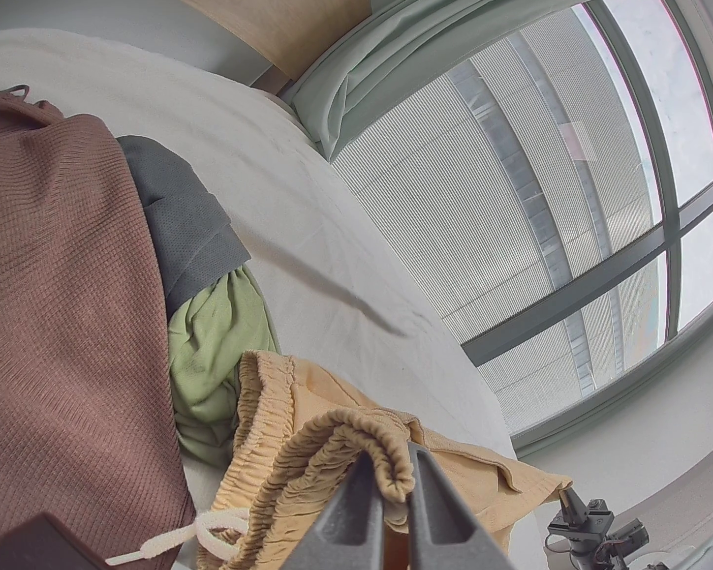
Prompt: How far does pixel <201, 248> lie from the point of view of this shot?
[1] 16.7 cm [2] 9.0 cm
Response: 1

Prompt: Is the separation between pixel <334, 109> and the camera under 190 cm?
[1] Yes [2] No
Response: 1

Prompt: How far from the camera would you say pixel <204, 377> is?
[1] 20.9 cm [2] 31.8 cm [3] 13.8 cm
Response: 3

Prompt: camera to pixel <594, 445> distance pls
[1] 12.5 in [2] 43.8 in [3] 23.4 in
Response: 2

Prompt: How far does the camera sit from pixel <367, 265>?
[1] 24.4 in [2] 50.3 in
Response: 1

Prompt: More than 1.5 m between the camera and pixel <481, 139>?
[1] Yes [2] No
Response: 2

